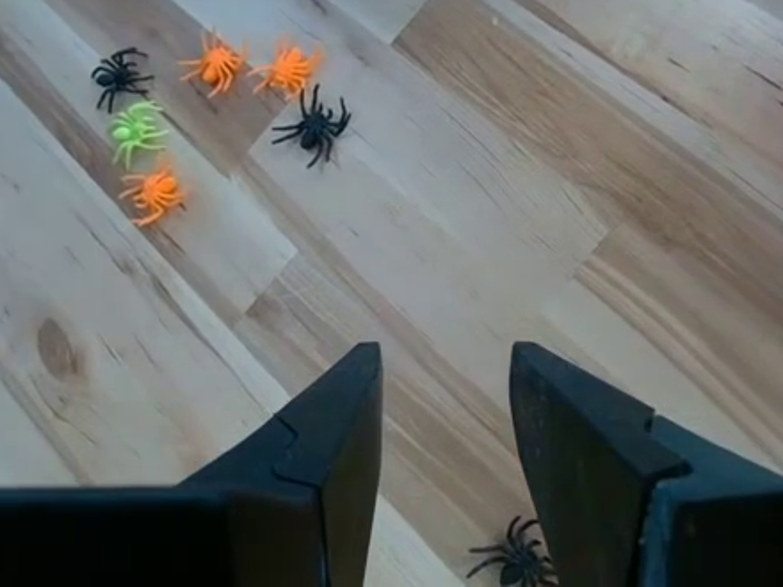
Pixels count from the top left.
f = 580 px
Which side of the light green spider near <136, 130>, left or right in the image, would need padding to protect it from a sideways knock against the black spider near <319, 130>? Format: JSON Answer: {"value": "right"}
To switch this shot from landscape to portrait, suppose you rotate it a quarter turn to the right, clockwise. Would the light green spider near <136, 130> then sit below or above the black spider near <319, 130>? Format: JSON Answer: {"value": "above"}
